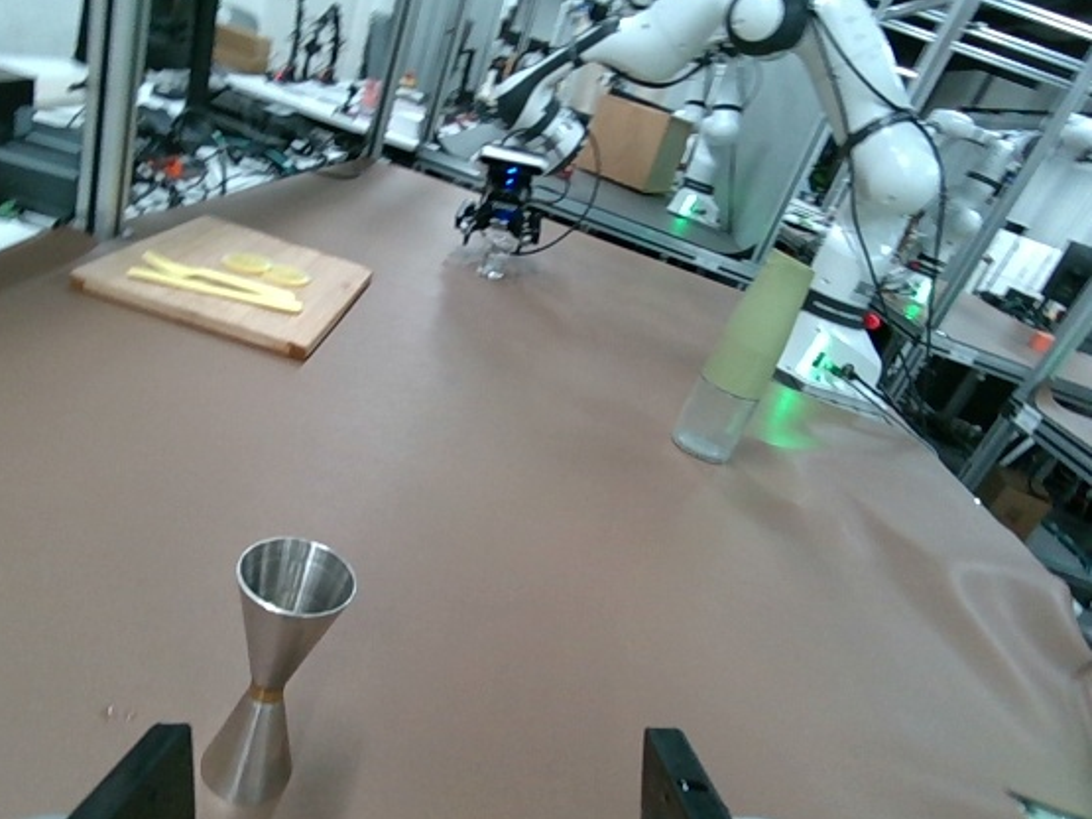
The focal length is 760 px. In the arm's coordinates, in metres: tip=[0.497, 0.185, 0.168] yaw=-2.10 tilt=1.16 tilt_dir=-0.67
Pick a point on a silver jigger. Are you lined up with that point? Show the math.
Silver jigger: at (294, 581)
Where the gripper would land if it went straight down: below the image
Offset right in the image ≈ -0.040 m
Offset up in the image ≈ 0.140 m
Image right, in the arm's axes = (cos(yaw), sin(yaw)) = (cos(-2.10), sin(-2.10)) = (-0.505, -0.863)
Image up, in the arm's axes = (-sin(yaw), cos(yaw)) = (0.863, -0.505)
Move = offset right × image right + offset up × image up = -0.040 × (-0.505, -0.863) + 0.140 × (0.863, -0.505) = (0.141, -0.036) m
Goal = tip + move = (0.497, 0.185) + (0.141, -0.036) = (0.638, 0.149) m
Length of the move = √(0.141² + (-0.036)²) = 0.146 m
Lined up (within 0.02 m)? 0.146 ≥ 0.02, so no
